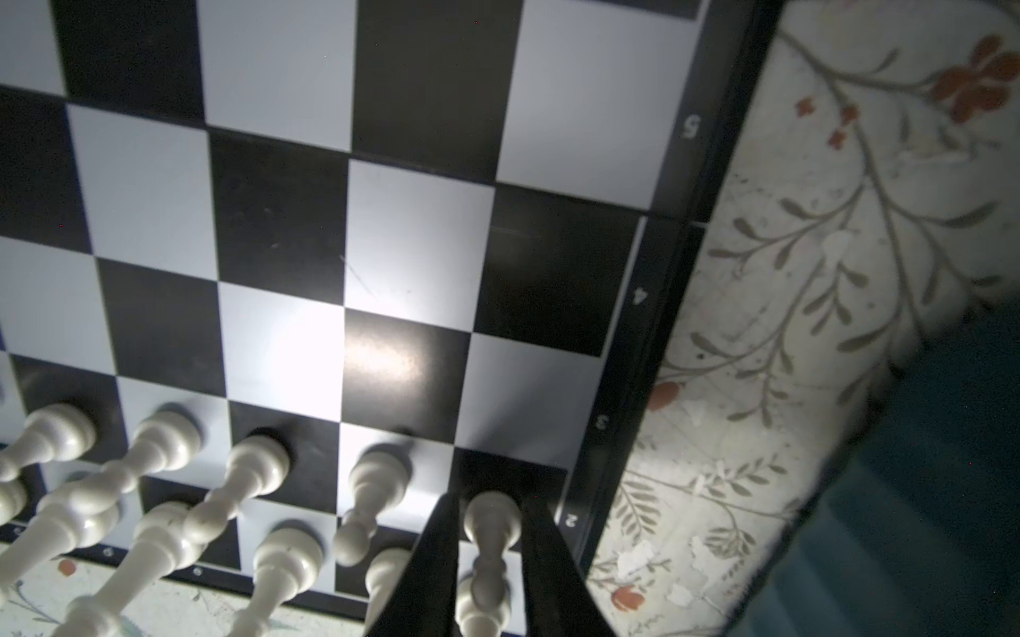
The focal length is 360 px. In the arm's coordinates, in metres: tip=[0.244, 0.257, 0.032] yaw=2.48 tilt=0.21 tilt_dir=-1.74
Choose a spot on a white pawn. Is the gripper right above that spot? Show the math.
White pawn: pixel (492, 518)
Spot straight below the gripper: (488, 514)
Error right in the image ≈ 0.001 m
Error up in the image ≈ -0.001 m
Image right, in the arm's axes = (cos(yaw), sin(yaw)) = (cos(2.48), sin(2.48)) = (-0.789, 0.614)
Image up, in the arm's axes = (-sin(yaw), cos(yaw)) = (-0.614, -0.789)
Move = error right × image right + error up × image up = 0.001 × (-0.789, 0.614) + (-0.001) × (-0.614, -0.789) = (0.000, 0.001) m
New position = tip + move = (0.244, 0.257) + (0.000, 0.001) = (0.244, 0.258) m
Distance to move = √(0.000² + 0.001²) = 0.001 m
Lined up (within 0.02 m)? 0.001 < 0.02, so yes
